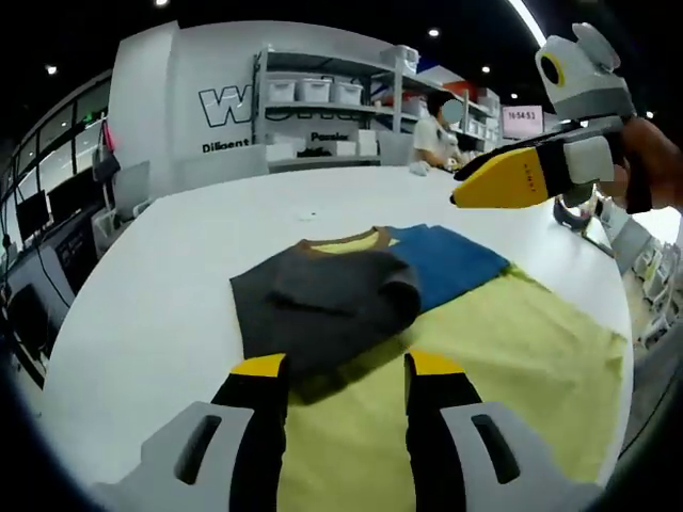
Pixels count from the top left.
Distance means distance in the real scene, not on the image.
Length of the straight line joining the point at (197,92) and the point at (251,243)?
My estimate is 2523 millimetres.
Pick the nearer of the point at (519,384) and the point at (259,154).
I'd say the point at (519,384).
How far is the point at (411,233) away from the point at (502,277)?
155 millimetres
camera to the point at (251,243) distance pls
I'd estimate 316 millimetres.
